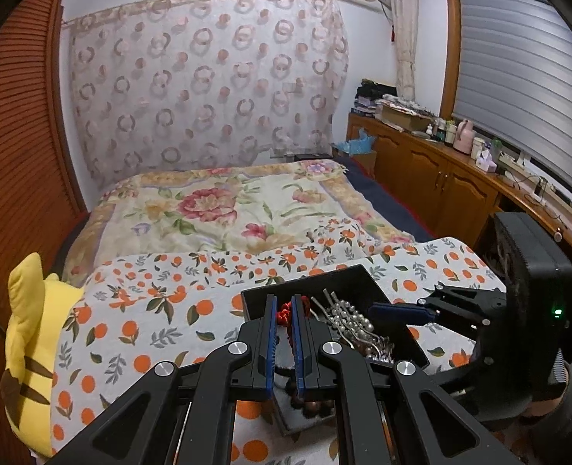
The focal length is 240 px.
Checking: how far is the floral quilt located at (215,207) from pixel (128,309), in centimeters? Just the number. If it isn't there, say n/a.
75.8

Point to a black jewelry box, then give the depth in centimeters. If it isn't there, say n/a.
(343,277), 23.8 centimeters

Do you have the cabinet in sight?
yes

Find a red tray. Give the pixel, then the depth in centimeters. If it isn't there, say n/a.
n/a

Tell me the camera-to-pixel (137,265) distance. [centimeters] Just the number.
51.2

